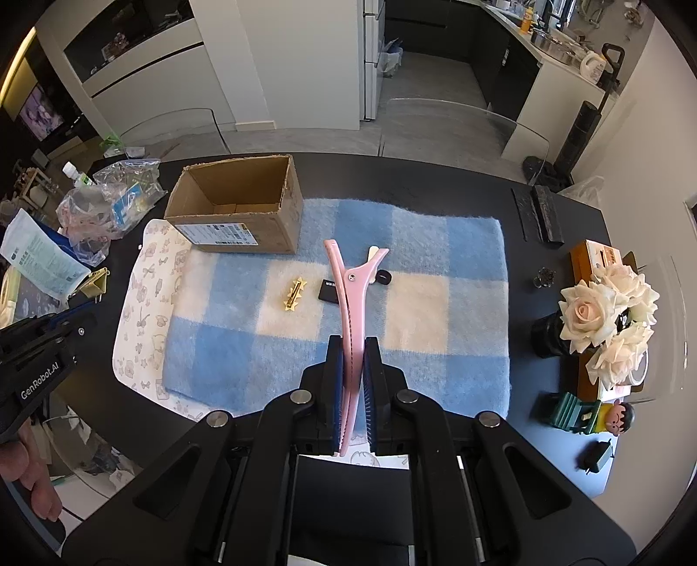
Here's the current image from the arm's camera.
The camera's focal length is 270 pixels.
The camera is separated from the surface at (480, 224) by 481 mm.
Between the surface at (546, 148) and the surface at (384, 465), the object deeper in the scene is the surface at (546, 148).
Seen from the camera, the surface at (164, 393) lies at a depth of 376 mm.
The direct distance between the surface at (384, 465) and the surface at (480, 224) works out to 470 mm.
